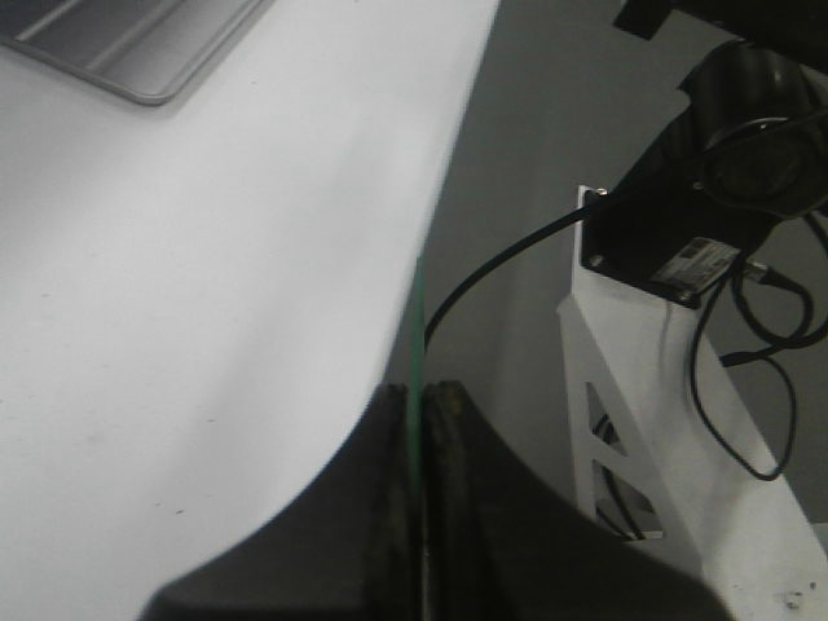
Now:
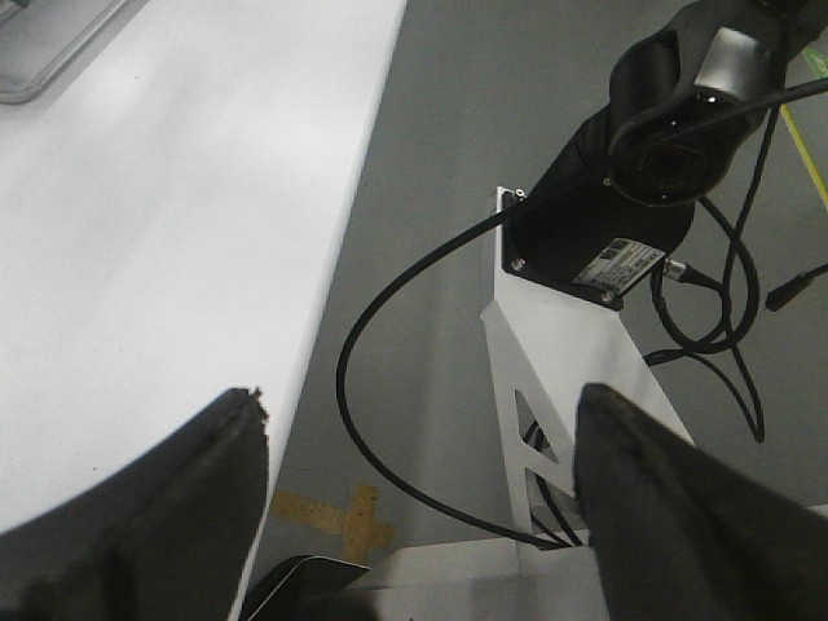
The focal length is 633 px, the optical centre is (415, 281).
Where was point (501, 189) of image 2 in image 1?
[583, 188]
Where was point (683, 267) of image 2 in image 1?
[765, 268]
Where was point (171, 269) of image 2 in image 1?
[281, 253]
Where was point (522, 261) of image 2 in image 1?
[600, 258]
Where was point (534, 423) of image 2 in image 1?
[605, 416]
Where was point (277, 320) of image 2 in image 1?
[371, 302]
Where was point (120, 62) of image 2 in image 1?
[240, 69]
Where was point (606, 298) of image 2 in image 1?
[683, 296]
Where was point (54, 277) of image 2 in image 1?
[187, 256]
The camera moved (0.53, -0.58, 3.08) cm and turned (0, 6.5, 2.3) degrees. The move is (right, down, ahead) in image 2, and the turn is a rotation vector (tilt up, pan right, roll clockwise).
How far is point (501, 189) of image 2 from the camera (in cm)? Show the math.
Same point in image 1: (583, 188)
Lens distortion: small
With the camera's turn undone = (583, 188) rotated by (0, -6.5, -2.3) degrees = (504, 185)
Disparity in y = 185 - 189 = -4 px, too small to triangulate
Depth ≈ 45.5 cm
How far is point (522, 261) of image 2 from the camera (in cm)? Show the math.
Same point in image 1: (600, 258)
Lens distortion: small
With the camera's turn undone = (600, 258) rotated by (0, -6.5, -2.3) degrees = (523, 253)
Disparity in y = 253 - 261 = -8 px, too small to triangulate
Depth ≈ 42.0 cm
